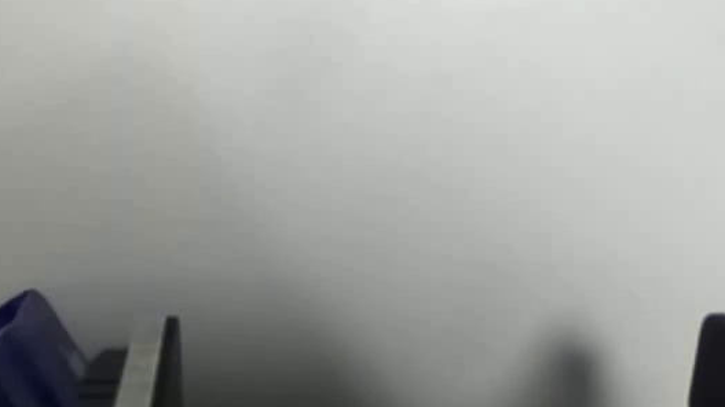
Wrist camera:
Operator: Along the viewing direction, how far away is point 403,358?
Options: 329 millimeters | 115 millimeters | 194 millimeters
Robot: 194 millimeters
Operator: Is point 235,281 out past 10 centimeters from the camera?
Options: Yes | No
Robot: Yes
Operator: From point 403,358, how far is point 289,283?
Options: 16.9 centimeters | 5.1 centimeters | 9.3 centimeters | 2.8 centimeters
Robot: 2.8 centimeters
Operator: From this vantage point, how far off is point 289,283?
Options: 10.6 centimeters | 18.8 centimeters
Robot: 18.8 centimeters
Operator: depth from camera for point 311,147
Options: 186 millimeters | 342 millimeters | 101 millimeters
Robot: 186 millimeters
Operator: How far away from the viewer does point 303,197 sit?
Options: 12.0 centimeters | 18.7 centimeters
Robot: 18.7 centimeters
